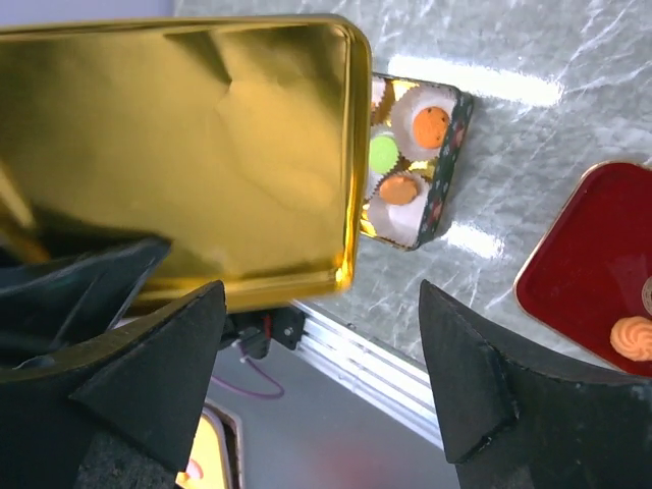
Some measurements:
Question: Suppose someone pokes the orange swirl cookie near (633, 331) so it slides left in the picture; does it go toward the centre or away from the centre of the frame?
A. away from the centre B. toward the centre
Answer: B

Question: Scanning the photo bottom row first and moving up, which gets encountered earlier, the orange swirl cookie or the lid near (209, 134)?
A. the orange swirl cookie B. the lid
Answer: A

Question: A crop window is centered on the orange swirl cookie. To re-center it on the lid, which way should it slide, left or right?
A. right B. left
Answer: B

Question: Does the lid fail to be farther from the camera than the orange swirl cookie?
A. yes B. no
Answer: A

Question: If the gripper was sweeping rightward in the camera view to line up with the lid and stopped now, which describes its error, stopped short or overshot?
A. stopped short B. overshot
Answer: B

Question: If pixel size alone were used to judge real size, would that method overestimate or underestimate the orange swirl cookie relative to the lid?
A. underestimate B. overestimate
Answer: A

